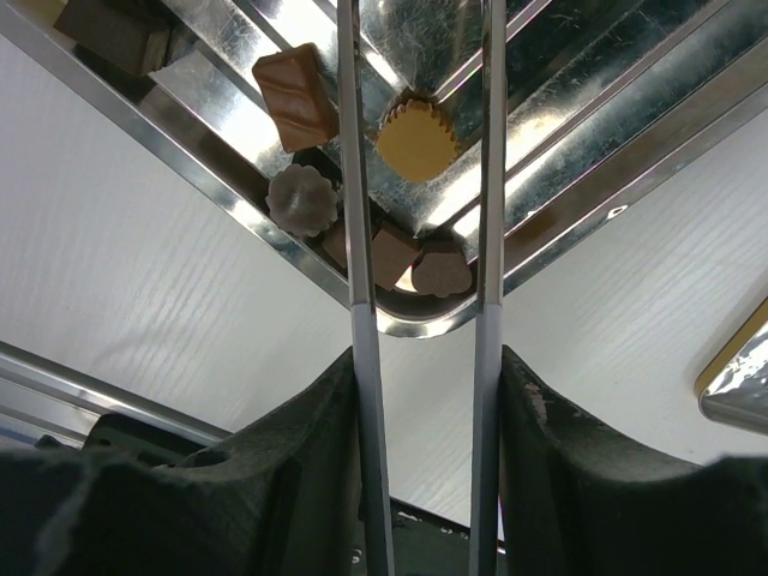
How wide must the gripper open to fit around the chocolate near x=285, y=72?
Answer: Roughly 0.9 inches
